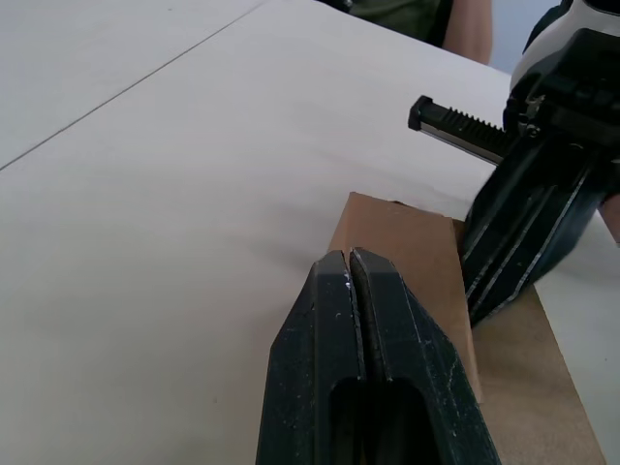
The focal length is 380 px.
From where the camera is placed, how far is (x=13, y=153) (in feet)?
0.642

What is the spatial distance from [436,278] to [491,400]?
1.29 inches

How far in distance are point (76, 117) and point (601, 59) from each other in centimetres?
26.1

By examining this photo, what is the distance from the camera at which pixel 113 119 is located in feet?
0.791

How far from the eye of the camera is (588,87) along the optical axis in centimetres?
10.8

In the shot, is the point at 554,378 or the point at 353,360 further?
the point at 554,378

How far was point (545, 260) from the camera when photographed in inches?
3.82

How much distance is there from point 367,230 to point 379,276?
0.138ft

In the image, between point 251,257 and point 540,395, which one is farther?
point 251,257

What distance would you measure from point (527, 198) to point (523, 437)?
0.206 feet

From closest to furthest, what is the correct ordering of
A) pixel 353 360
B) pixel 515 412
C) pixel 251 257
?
pixel 353 360 → pixel 515 412 → pixel 251 257

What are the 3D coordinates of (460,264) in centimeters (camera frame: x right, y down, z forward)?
(4.3, 1.0, 10.7)

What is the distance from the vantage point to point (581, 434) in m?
0.090

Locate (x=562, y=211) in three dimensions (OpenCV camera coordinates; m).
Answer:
(0.070, -0.006, 0.103)

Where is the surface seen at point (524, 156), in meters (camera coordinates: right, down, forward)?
(0.066, -0.023, 0.114)

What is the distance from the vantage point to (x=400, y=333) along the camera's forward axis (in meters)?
0.062

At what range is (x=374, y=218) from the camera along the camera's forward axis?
0.118 meters

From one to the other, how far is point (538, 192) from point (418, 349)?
0.244 feet

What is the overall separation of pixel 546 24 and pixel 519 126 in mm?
60

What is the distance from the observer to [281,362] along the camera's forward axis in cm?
6.0

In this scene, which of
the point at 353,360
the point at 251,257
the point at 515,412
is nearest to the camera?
the point at 353,360

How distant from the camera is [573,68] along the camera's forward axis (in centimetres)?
11.1

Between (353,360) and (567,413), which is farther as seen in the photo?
(567,413)
